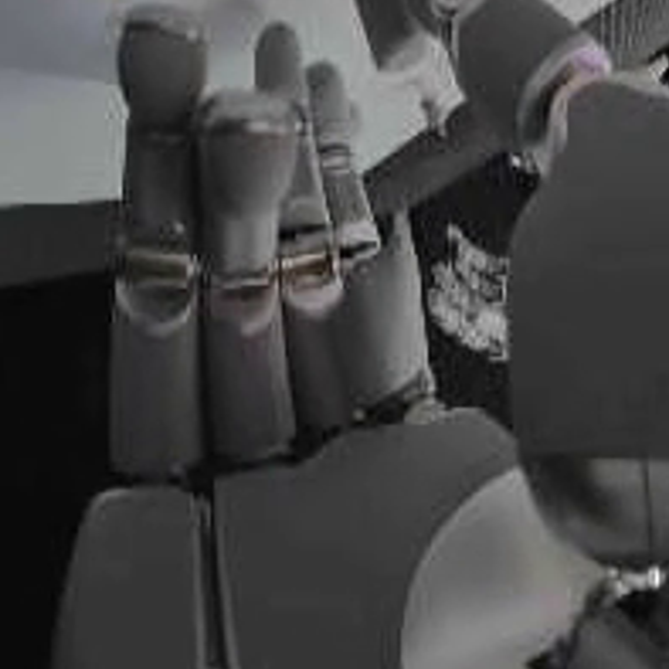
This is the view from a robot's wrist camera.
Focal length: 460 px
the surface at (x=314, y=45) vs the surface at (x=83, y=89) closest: surface at (x=83, y=89)
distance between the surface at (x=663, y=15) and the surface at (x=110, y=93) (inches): 20.6
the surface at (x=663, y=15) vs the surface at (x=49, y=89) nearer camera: surface at (x=49, y=89)
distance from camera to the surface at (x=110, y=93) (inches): 5.9
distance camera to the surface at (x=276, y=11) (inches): 5.5
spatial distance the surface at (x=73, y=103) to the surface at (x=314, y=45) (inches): 3.8
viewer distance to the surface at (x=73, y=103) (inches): 5.7
